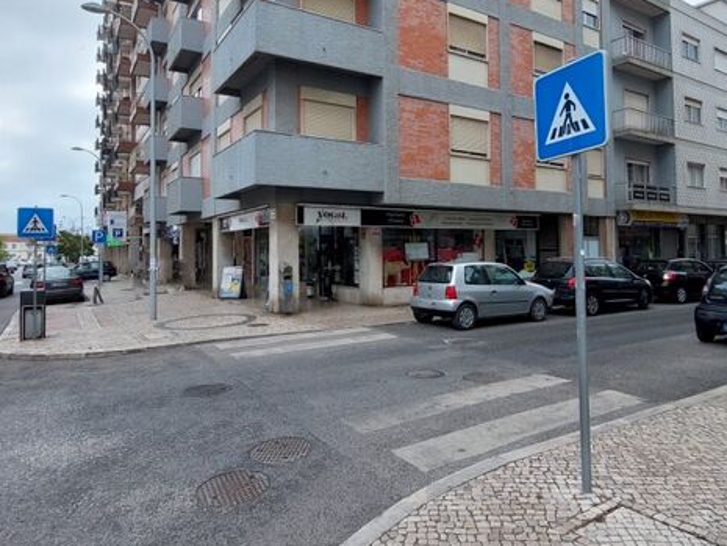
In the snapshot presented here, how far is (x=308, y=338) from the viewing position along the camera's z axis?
37.9 feet

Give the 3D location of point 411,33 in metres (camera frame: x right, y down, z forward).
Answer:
(1.56, -7.72, 16.32)

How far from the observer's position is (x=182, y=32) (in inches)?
876

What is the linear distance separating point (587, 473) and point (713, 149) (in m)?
29.3

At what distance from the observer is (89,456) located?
208 inches

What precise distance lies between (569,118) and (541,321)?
10865 mm

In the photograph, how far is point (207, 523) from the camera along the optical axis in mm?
3909

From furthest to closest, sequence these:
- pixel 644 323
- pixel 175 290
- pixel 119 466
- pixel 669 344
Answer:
pixel 175 290 > pixel 644 323 > pixel 669 344 > pixel 119 466

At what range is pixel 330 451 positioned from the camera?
16.8ft

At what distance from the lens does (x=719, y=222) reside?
29.3 m

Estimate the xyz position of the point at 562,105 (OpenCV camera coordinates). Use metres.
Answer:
(1.42, -1.20, 3.63)

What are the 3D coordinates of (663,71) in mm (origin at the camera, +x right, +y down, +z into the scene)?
(14357, -9685, 23928)

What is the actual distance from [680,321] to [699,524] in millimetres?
11212

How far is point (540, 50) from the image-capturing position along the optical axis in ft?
65.0

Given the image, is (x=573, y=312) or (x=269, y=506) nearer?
(x=269, y=506)

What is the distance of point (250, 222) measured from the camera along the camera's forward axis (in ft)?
57.6

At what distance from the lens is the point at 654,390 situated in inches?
272

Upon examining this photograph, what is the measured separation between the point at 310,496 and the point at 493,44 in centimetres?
1791

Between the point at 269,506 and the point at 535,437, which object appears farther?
the point at 535,437

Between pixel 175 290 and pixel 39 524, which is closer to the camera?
pixel 39 524

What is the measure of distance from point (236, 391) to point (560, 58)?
18.9 meters

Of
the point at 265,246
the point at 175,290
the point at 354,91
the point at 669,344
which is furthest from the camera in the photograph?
the point at 175,290

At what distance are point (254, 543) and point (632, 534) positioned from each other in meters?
2.36
